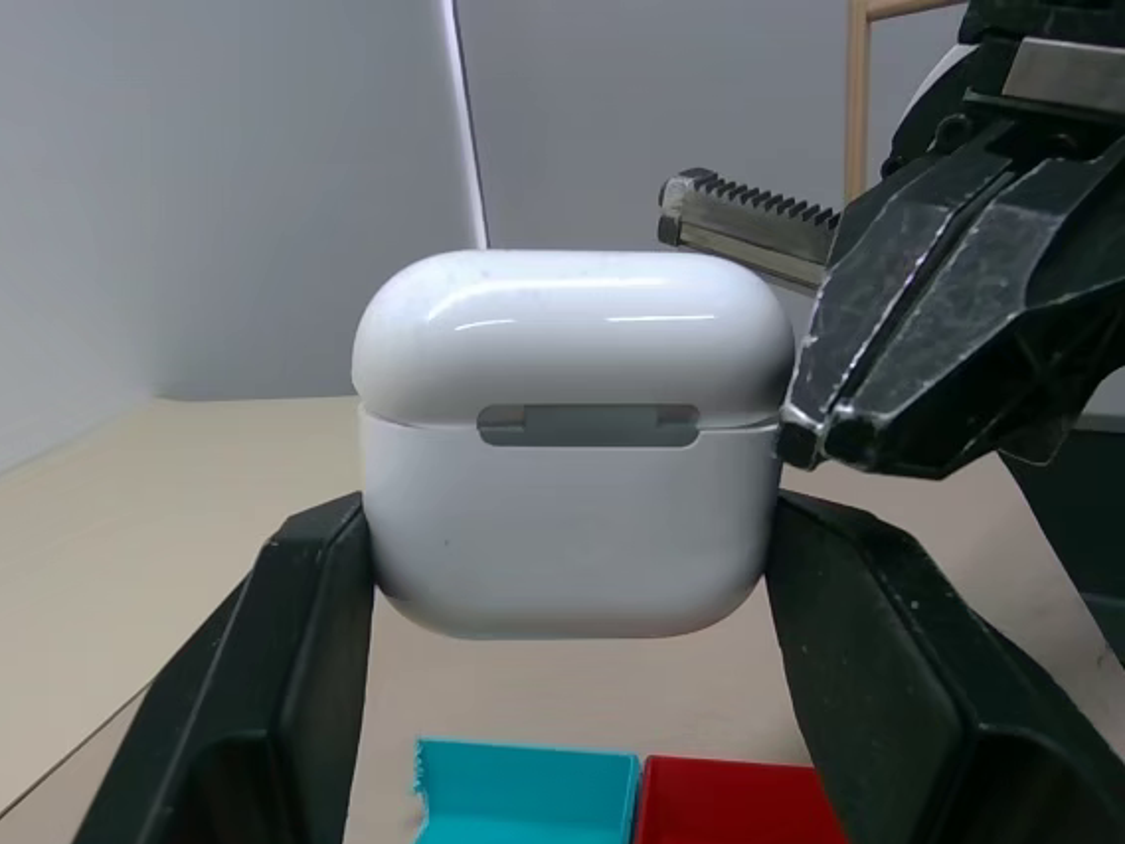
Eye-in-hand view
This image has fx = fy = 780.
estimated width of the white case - 4.4 centimetres
